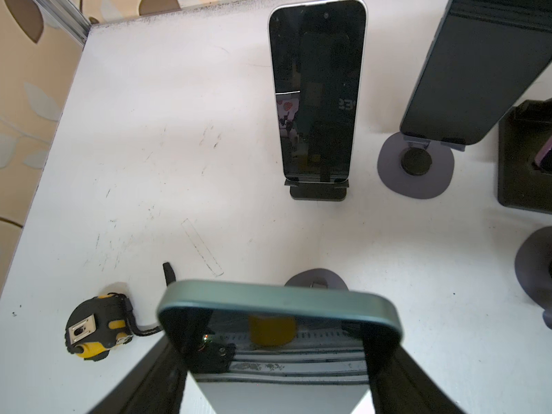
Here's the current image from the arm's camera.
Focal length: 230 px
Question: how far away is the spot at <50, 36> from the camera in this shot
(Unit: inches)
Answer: approx. 18.4 inches

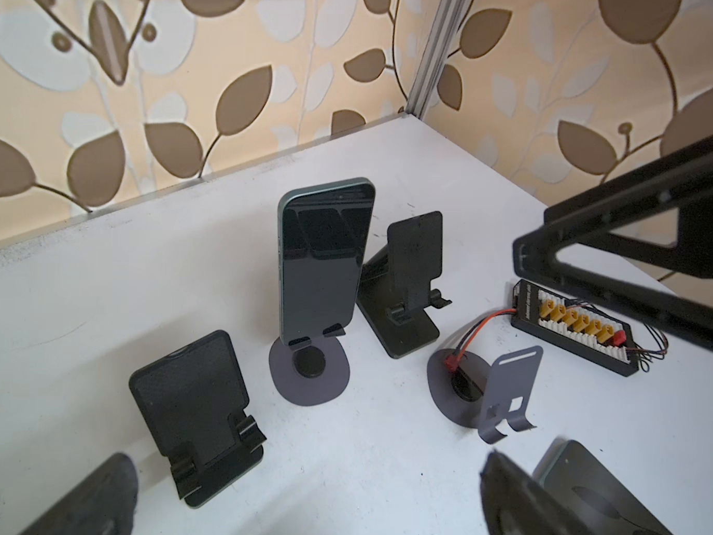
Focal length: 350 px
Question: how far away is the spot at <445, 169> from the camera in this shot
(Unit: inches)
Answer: approx. 26.0 inches

